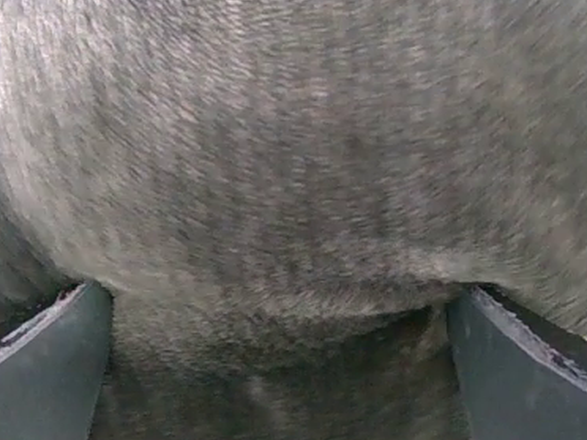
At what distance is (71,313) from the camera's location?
12.5cm

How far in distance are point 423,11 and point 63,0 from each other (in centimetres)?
7.4

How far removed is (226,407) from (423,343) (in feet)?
0.150

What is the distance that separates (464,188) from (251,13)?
0.192 feet

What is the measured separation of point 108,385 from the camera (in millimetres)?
133

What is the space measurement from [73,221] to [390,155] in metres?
0.067

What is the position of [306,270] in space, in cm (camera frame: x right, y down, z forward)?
(0.3, 1.1, 13.1)

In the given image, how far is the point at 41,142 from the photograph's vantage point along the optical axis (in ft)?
0.414

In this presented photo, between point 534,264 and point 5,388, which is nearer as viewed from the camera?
point 5,388

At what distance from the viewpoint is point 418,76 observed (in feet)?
0.432

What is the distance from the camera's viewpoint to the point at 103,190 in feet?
0.418

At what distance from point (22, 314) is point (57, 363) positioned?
1.2cm

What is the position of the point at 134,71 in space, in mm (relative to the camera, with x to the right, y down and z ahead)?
(-32, -30, 126)

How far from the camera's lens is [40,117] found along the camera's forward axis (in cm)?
12.6

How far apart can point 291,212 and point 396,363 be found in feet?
0.138

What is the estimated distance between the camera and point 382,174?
0.132 metres

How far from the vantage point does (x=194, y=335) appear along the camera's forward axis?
0.434 ft

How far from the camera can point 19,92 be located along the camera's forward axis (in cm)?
12.5

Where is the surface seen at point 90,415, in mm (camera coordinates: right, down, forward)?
(-43, 41, 132)
